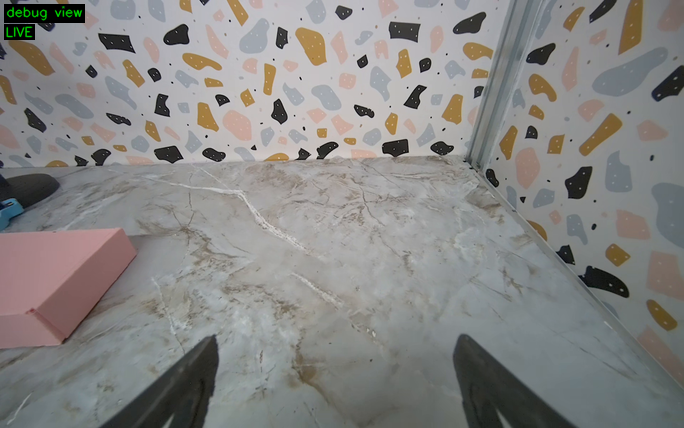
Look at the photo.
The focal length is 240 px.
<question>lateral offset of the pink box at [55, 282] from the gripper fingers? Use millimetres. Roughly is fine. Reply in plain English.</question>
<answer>Around 251 millimetres to the left.</answer>
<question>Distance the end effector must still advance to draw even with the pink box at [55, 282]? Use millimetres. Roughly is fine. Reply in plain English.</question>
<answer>Approx. 107 millimetres.</answer>
